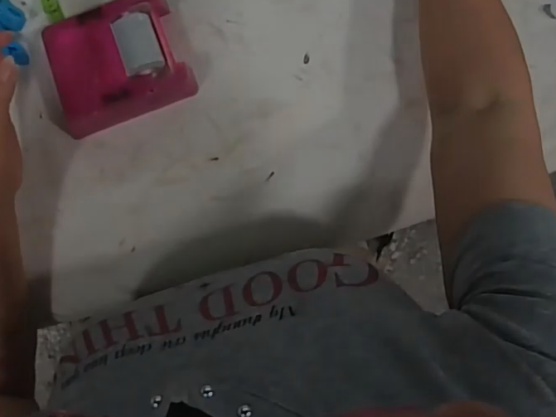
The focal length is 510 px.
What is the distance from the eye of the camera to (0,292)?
35.6 cm

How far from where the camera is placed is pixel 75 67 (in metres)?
0.378

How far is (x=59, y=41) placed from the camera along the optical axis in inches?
14.87

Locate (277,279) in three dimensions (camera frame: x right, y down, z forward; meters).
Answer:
(0.000, 0.046, 0.327)

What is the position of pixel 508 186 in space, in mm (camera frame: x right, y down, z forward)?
(145, -11, 298)

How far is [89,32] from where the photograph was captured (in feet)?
1.250

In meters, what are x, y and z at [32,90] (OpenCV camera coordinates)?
(-0.220, -0.103, 0.411)

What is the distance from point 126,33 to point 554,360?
379mm

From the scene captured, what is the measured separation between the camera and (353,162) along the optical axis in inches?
17.70

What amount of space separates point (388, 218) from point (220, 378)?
0.802ft

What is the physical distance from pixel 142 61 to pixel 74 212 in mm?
142

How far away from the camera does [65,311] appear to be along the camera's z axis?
412mm

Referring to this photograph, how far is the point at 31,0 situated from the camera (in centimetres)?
40.5

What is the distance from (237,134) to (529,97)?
0.800 feet

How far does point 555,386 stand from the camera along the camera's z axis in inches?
7.59

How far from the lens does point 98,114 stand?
0.389 m
